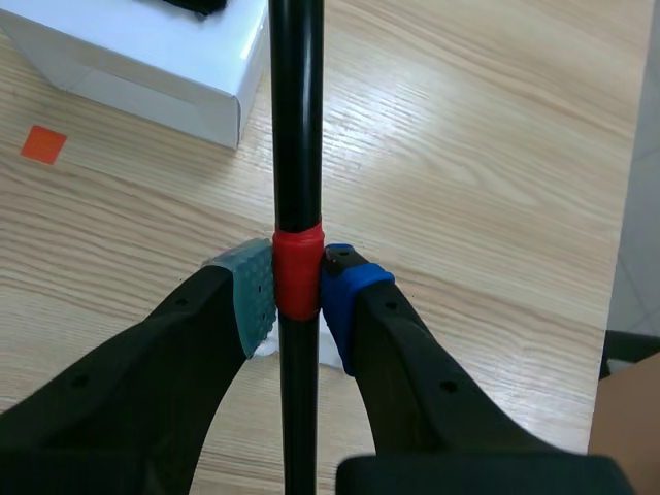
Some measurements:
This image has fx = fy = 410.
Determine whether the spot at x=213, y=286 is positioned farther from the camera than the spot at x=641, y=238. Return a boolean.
false
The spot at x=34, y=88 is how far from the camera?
~23.8 cm
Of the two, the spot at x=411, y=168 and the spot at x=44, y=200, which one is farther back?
the spot at x=411, y=168
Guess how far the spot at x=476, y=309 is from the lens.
~30.8 cm
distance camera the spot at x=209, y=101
~20.4 cm
